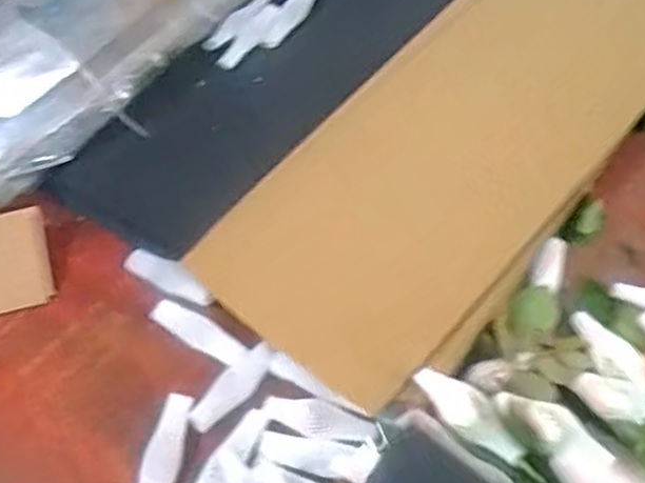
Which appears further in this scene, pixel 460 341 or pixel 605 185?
pixel 605 185

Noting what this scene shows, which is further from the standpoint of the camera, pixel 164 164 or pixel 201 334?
pixel 164 164

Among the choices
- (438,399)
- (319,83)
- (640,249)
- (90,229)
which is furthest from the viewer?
(319,83)

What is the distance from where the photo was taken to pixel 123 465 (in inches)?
21.34

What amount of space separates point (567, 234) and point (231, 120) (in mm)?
340

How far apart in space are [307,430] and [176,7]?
17.71 inches

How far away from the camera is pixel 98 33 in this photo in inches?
27.01

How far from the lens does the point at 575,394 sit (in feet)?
1.74

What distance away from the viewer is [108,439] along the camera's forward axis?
0.56m

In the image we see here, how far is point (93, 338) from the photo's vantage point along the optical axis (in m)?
0.62

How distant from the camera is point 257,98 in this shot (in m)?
0.75

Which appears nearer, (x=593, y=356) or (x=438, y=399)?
(x=438, y=399)

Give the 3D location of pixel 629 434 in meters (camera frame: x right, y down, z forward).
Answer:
(0.200, 0.125, 0.480)

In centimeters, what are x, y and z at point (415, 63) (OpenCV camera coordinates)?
(9.0, -17.2, 71.2)

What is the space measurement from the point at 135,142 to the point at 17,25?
0.15m

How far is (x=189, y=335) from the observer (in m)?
0.59

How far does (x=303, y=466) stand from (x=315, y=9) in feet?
1.64

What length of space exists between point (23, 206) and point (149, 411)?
22.6cm

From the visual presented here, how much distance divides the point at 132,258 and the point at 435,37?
35.9cm

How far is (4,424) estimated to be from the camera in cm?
57.9

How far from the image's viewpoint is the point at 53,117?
0.69 meters

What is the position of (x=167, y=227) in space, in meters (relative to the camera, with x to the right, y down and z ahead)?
(-0.143, -0.013, 0.688)

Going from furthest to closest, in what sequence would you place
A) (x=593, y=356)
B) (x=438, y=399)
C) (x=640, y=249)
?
(x=640, y=249)
(x=593, y=356)
(x=438, y=399)
